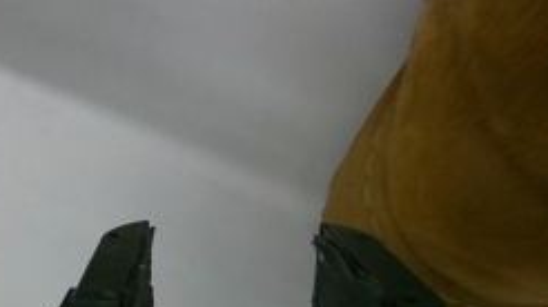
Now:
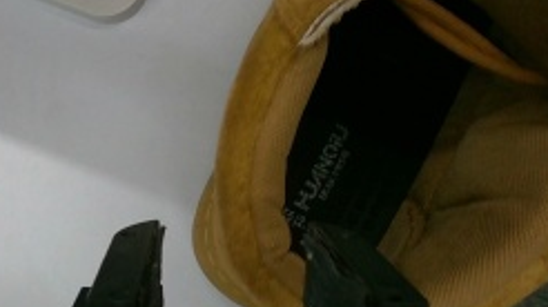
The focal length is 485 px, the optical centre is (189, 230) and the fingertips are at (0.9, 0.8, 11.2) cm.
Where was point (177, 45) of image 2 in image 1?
[303, 1]
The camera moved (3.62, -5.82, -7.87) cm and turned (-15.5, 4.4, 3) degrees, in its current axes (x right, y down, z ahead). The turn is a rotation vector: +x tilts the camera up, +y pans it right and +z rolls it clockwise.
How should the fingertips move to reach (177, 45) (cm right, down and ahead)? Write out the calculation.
In image 1: (303, 1)
Lens distortion: small
Without the rotation = (303, 1) rotated by (15.5, -4.4, -3) degrees = (264, -189)
Shift in y = -189 - 45 = -234 px
Pixels from centre = -189 - 230 = -419 px
Depth = (focal length × move down - pixels from centre × move ahead) / shift = (485 × (-5.82) - (-419) × (-7.87)) / (-234) = (-2822.7 - 3297.53) / (-234) = -6120.23 / (-234) = 26.2 cm
Right of the camera = (x - centre x) × depth / focal length = (177 - 189) × 26.2 / 485 = -0.6 cm
Down from the camera = (y - centre y) × depth / focal length = (45 - 230) × 26.2 / 485 = -10.0 cm
From the fingertips = (right, down, depth) - fingertips = (-0.6, -10.0, 26.2) - (0.9, 0.8, 11.2) = (-1.5, -10.8, 15.0) cm
If I closed now, would that point be between the fingertips? no
